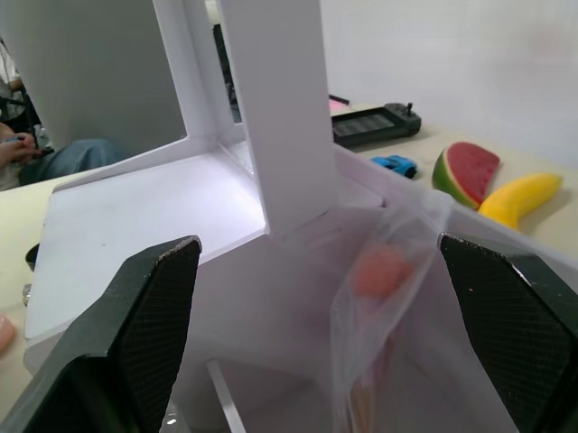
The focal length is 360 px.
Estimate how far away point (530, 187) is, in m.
0.407
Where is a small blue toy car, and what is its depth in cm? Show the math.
Pixel: (408, 164)
Edges: (382, 157), (416, 172)
Apparent size = sqrt((416 - 382)**2 + (172 - 157)**2) = 37 px
Real size ~ 5.1 cm
Depth = focal length * real size / apparent size = 360 * 5.1 / 37 = 49.6 cm
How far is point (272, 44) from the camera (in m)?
0.134
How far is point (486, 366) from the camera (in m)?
0.081
